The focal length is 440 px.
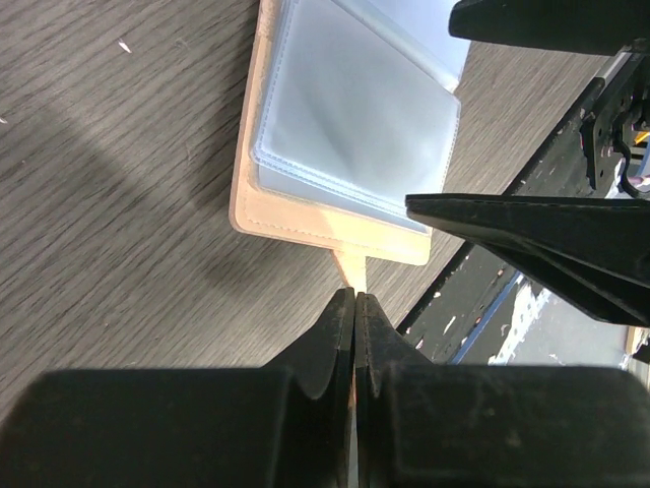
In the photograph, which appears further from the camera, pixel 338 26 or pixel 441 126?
pixel 441 126

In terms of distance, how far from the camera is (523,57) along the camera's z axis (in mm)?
239

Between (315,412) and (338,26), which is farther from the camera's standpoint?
(338,26)

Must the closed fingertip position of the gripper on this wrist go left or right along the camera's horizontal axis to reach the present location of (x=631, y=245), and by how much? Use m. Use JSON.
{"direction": "right", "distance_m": 0.058}

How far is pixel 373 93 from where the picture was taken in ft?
0.53

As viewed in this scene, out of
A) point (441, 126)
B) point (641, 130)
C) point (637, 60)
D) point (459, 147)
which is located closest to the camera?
point (441, 126)

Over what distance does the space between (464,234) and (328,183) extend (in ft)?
0.16

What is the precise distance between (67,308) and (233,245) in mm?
52

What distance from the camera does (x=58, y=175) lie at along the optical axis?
11.9cm

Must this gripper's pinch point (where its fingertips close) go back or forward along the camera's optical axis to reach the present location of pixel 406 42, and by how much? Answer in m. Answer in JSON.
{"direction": "forward", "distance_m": 0.021}

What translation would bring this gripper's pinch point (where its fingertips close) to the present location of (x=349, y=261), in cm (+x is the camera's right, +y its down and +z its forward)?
(0.0, -1.2, 1.3)

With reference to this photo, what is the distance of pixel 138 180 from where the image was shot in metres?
0.13

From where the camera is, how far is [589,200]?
0.10m

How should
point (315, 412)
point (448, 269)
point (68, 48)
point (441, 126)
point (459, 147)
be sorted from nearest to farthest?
point (315, 412)
point (68, 48)
point (441, 126)
point (459, 147)
point (448, 269)

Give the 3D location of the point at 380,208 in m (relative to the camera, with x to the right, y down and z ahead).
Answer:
(0.022, -0.014, 0.172)

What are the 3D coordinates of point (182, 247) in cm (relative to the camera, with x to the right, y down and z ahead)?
(-4.5, 0.1, 14.5)

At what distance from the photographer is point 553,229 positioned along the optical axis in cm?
10.5

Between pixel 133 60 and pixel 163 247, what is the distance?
5.4 centimetres

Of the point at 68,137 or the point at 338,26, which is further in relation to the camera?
the point at 338,26

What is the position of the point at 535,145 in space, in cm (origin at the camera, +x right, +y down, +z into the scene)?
(13.8, -6.4, 27.5)

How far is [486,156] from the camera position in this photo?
24.2 cm

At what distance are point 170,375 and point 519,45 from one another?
16.9 centimetres

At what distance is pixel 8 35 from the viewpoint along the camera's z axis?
4.16 inches

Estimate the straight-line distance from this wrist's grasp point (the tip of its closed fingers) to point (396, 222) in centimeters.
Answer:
4.5

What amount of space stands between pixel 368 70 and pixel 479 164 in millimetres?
110

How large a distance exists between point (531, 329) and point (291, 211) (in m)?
0.28

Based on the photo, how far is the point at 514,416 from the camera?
0.03m
